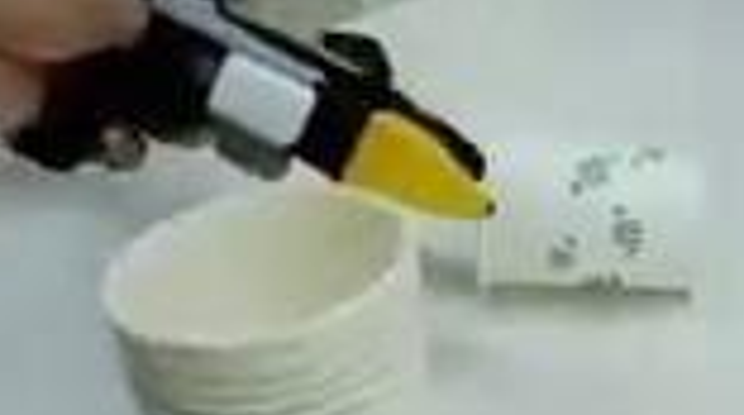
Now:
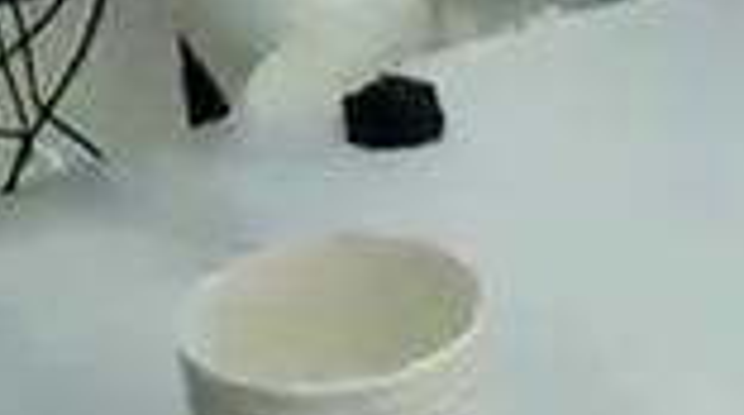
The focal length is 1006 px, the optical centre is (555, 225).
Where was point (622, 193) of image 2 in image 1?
[574, 134]
